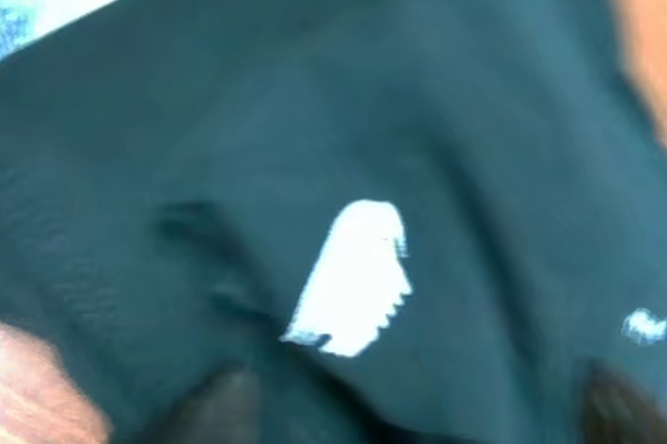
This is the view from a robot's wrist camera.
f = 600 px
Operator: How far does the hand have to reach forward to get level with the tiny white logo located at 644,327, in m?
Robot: That'd be 0.095 meters.
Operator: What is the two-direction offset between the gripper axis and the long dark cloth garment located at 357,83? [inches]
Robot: Aligning the claw with the long dark cloth garment located at 357,83 in the end effector's frame takes 0.7 inches to the left and 0.8 inches up.
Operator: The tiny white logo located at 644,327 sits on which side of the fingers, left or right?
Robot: From what I can see, right.
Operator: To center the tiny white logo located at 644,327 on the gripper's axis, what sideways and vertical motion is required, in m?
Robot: The sideways and vertical offset from the gripper's axis to the tiny white logo located at 644,327 is 0.081 meters to the right and 0.069 meters down.
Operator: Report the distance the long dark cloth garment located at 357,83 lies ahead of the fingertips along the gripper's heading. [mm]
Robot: The long dark cloth garment located at 357,83: 97 millimeters.
